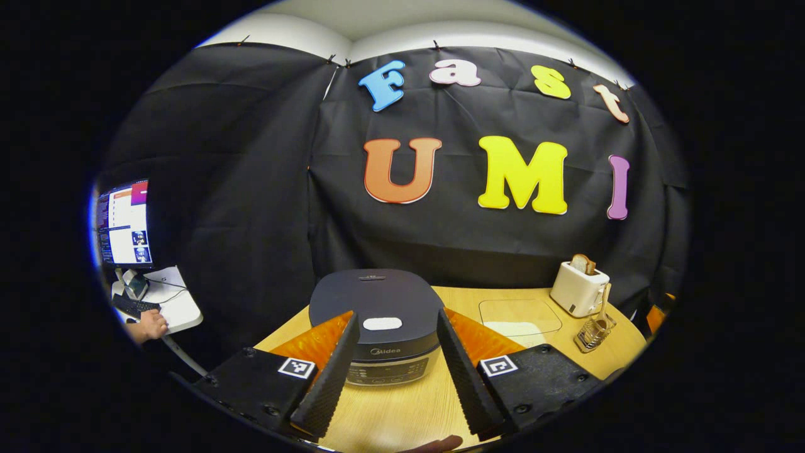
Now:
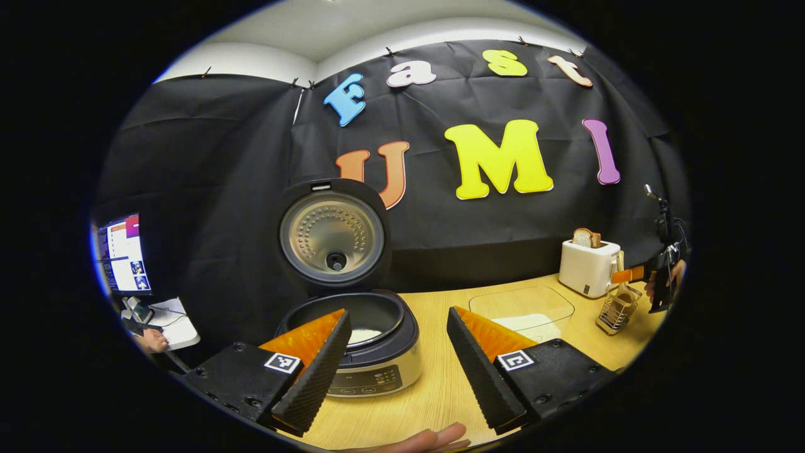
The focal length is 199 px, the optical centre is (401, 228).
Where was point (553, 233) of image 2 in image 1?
[555, 254]
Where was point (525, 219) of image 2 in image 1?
[534, 235]
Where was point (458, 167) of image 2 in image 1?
[485, 175]
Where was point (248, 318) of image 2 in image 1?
[248, 291]
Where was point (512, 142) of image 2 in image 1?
[541, 162]
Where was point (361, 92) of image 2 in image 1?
[401, 80]
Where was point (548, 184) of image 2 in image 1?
[562, 208]
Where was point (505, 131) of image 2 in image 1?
[536, 151]
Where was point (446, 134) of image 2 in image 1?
[480, 142]
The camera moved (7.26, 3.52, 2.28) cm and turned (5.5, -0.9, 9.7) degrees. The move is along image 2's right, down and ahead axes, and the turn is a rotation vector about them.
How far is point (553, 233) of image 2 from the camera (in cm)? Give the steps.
Same point in image 1: (555, 254)
Lens distortion: too large to triangulate
Depth ~ 49.6 cm
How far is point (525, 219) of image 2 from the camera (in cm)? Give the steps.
Same point in image 1: (534, 235)
Lens distortion: too large to triangulate
Depth ~ 52.4 cm
